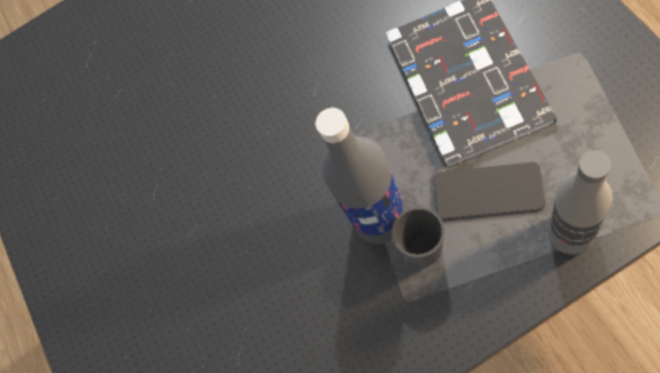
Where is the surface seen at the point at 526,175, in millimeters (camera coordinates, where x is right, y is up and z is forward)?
(268, 16, 901)

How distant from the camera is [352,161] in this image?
0.717 metres

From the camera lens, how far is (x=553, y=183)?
2.941 ft

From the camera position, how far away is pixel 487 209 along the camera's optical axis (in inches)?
35.27

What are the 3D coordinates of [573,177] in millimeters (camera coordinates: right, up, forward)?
(264, 10, 715)

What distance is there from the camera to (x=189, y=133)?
106.1 cm

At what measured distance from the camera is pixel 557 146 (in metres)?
0.913

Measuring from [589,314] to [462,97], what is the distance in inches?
36.86

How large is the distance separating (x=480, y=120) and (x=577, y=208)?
251 millimetres

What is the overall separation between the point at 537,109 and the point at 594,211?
0.243 meters

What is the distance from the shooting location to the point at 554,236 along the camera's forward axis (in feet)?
2.745

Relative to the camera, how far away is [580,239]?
0.795m

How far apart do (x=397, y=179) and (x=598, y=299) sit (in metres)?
0.949

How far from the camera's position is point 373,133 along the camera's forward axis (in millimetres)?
986

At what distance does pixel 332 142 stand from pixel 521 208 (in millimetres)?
337

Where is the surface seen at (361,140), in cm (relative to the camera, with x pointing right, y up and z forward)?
(3.5, 5.1, 73.6)

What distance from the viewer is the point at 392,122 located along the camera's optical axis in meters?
0.985
